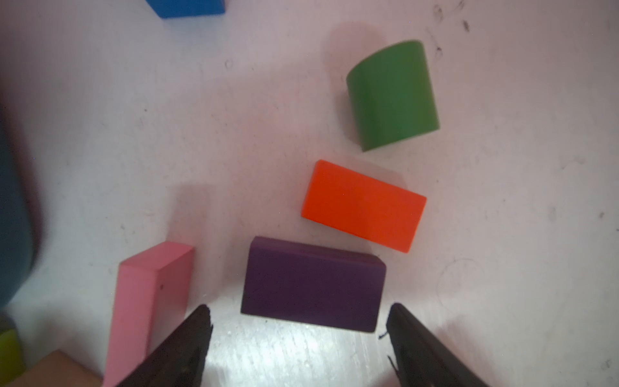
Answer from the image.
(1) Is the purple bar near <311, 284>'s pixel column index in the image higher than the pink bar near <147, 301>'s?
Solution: Yes
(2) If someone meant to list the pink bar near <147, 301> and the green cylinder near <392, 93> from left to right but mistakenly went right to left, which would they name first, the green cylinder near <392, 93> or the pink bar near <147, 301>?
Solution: The green cylinder
